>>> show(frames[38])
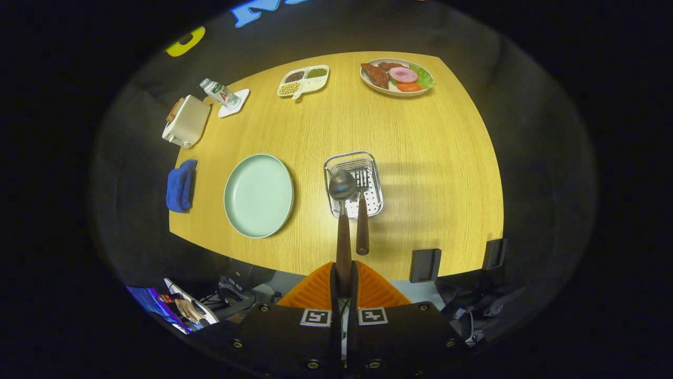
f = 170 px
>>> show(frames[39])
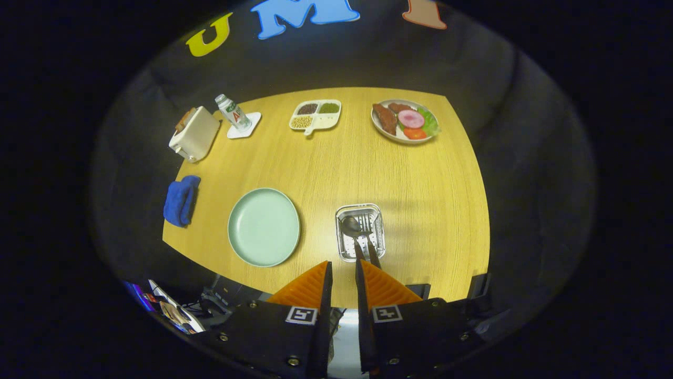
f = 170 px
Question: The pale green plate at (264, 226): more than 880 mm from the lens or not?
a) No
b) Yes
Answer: a

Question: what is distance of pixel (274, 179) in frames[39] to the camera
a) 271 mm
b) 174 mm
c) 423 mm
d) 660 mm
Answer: c

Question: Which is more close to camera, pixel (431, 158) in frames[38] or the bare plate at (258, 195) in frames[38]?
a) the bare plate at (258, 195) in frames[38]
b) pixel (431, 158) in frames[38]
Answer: b

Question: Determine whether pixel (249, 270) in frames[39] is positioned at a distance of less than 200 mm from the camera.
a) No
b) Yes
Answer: a

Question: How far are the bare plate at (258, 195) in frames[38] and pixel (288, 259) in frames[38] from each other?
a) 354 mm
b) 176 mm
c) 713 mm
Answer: b

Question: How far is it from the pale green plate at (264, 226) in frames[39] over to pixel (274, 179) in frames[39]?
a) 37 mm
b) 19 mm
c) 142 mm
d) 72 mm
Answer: c

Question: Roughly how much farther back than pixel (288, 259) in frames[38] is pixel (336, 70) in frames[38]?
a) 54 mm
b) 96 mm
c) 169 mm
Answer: a

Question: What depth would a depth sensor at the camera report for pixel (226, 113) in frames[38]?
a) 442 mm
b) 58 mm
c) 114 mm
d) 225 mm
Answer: a

